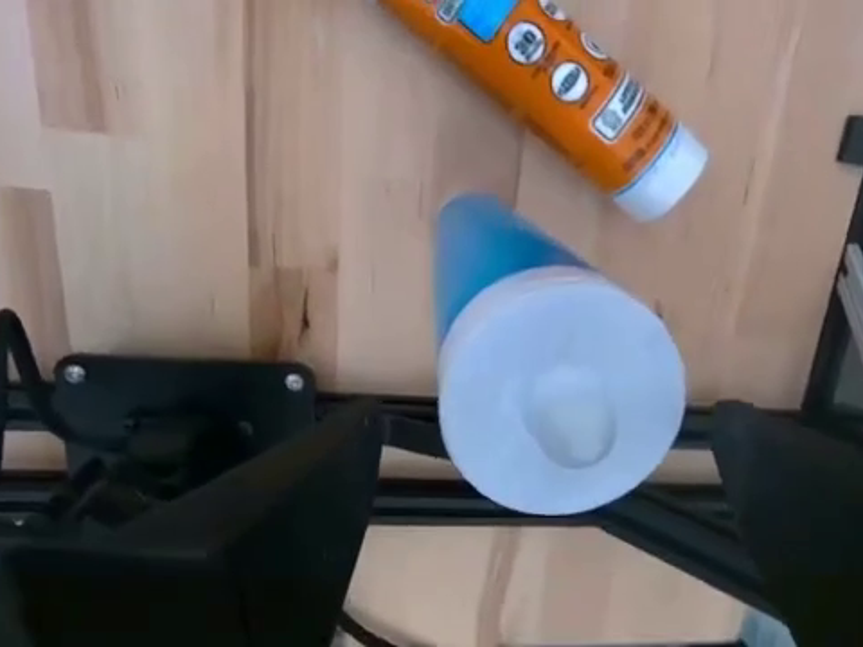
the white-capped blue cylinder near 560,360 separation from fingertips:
2.0cm.
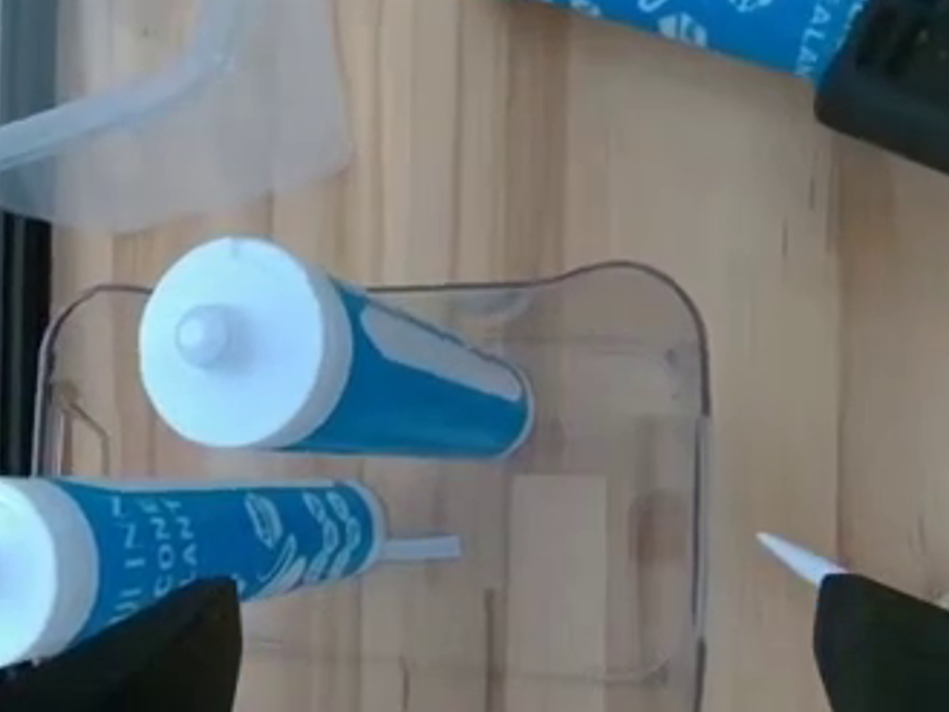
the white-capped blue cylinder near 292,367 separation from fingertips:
11.3cm.
